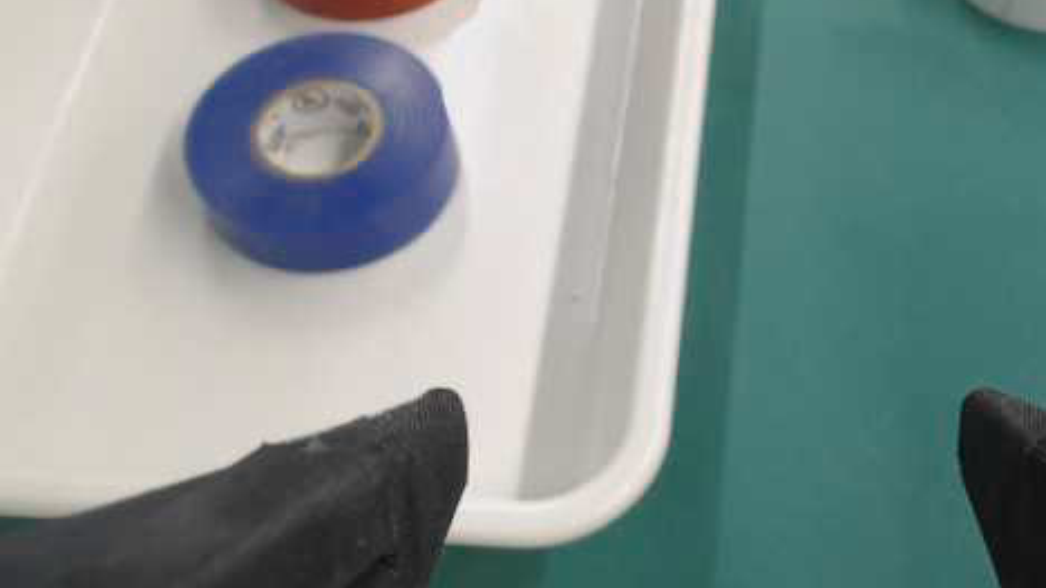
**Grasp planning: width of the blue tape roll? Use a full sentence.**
Measured across, the blue tape roll comes to 0.072 metres.

